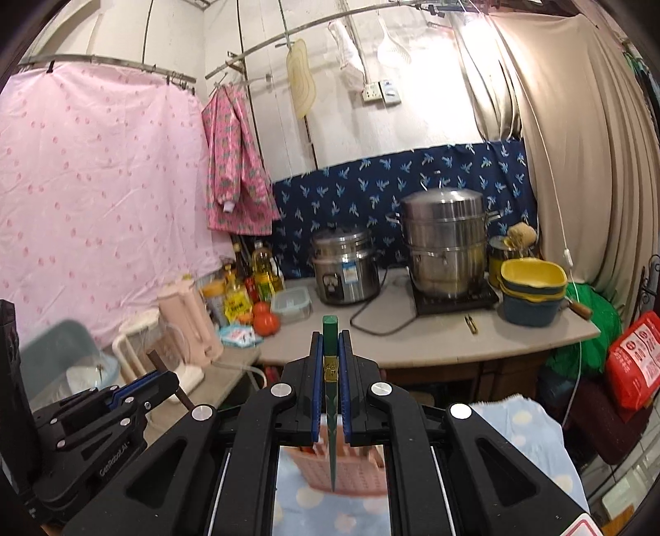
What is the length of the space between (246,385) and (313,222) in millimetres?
769

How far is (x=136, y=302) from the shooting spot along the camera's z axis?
0.688 metres

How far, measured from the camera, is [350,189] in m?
1.065

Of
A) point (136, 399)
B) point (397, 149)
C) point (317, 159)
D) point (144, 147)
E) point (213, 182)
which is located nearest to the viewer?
point (136, 399)

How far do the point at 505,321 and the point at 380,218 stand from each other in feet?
2.211

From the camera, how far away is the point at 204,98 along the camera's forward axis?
0.980 metres

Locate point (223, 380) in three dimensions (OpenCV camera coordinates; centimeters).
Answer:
(-29.6, 28.1, 61.2)

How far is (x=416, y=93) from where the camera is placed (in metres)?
0.920

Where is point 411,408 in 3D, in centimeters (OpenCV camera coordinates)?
(2.4, 4.0, 6.8)

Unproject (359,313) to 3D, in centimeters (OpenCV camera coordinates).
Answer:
(9.8, 12.6, 89.1)

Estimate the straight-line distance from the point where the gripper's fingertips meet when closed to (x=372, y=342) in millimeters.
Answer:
613

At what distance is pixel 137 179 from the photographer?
0.688 metres

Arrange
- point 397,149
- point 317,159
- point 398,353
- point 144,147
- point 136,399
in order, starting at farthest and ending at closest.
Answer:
point 317,159 > point 397,149 > point 144,147 > point 398,353 > point 136,399

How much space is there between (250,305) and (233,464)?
965 mm

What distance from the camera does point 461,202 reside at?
0.632 meters

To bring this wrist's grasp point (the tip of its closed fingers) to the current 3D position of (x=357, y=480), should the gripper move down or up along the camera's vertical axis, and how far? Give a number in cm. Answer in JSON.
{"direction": "down", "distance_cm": 27.1}

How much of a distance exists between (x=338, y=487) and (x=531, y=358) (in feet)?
2.405

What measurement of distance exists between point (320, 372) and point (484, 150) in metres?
1.134

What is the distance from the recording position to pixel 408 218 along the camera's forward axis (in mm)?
754

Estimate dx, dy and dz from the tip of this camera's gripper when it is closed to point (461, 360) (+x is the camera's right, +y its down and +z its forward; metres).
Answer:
(0.328, 0.176, 0.438)

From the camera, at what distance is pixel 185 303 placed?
2.023ft

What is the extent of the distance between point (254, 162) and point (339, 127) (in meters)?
0.436

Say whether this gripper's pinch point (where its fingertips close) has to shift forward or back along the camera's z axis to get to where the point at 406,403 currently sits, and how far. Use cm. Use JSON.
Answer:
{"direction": "back", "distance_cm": 5.9}

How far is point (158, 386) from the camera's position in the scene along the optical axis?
5.35 inches

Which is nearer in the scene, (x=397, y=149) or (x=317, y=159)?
(x=397, y=149)

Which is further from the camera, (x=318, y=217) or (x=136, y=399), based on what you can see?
(x=318, y=217)

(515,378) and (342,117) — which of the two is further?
(342,117)
